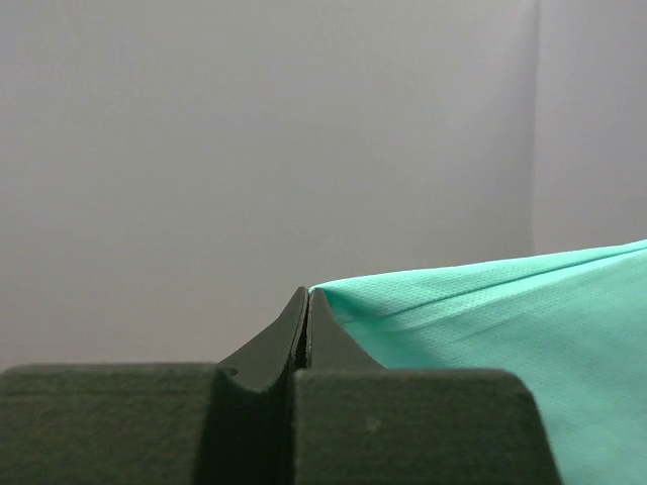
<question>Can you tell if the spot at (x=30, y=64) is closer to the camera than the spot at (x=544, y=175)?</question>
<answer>Yes.</answer>
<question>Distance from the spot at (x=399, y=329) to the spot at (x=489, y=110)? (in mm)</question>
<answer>827 mm.</answer>
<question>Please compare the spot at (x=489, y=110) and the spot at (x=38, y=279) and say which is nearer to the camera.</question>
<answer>The spot at (x=38, y=279).</answer>
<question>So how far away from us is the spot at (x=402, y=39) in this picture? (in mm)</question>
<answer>725 mm.</answer>
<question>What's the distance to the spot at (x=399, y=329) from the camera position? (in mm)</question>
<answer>149 mm.</answer>
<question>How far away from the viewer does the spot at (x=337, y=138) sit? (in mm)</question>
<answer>705 mm.</answer>
